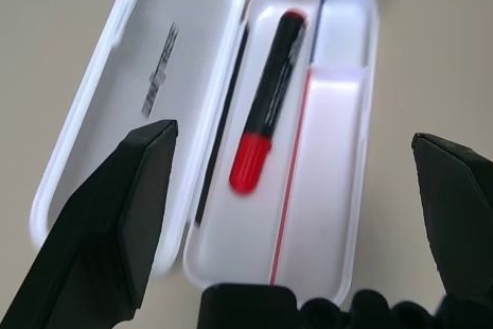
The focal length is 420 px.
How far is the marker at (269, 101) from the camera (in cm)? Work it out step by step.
Real size ≈ 1.6 cm
Endpoints: (255, 97), (281, 106)
Apparent size = sqrt((281 - 255)^2 + (106 - 97)^2) = 28 px
Distance from the camera = focal length * real size / apparent size = 420 * 1.6 / 28 = 24.0 cm
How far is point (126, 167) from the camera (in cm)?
9.1
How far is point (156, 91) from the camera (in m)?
0.217
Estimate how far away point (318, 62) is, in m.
0.264
